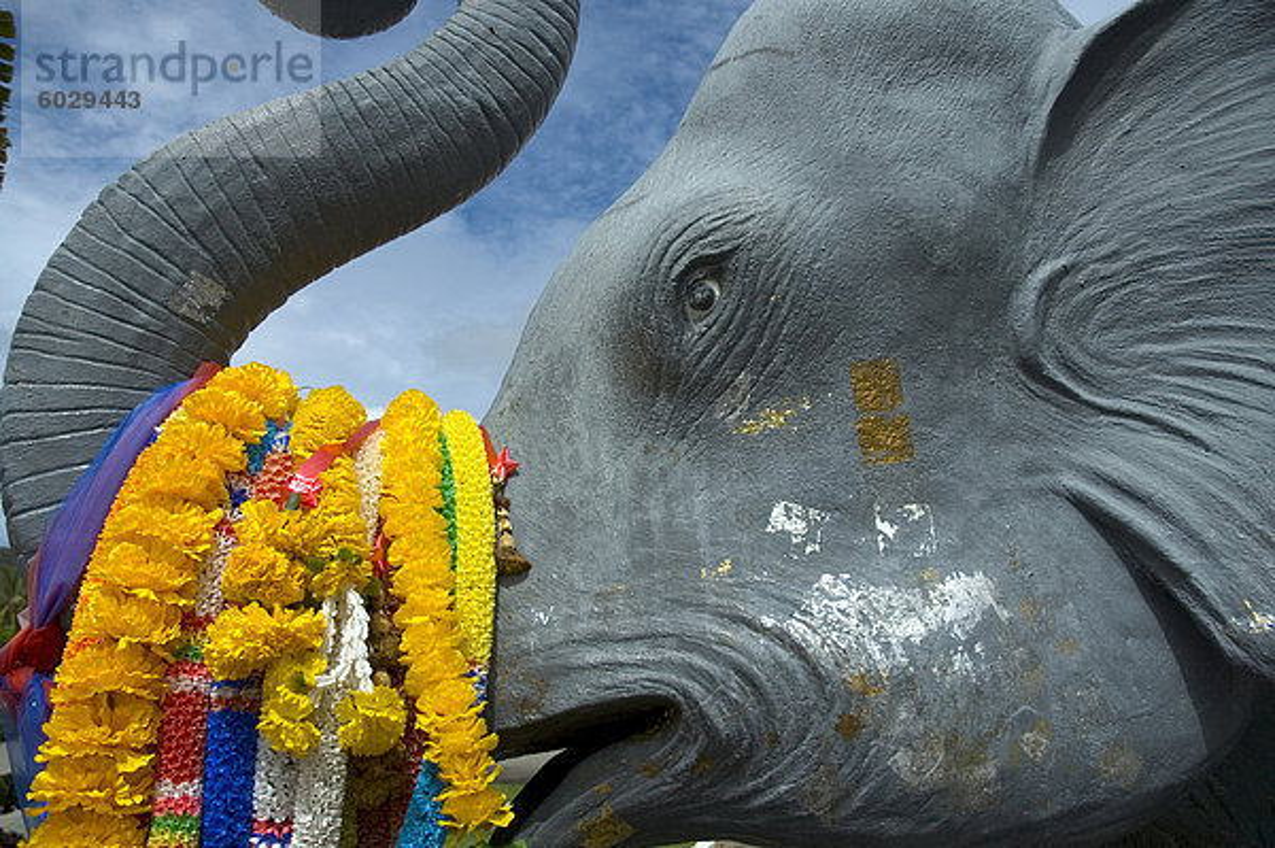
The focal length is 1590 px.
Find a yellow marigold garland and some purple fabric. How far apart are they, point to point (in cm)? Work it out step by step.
Yellow marigold garland: at (436, 608), depth ≈ 121.9 cm
Purple fabric: at (92, 506), depth ≈ 125.5 cm
Gap across the image ≈ 28.7 cm
Depth gap = 125.5 - 121.9 = 3.6 cm
Straight-line distance = sqrt(gap across the image^2 + depth gap^2) = sqrt(28.7^2 + 3.6^2) = 28.9 cm
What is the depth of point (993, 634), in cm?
125.1
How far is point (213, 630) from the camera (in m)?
1.179
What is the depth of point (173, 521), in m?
1.202
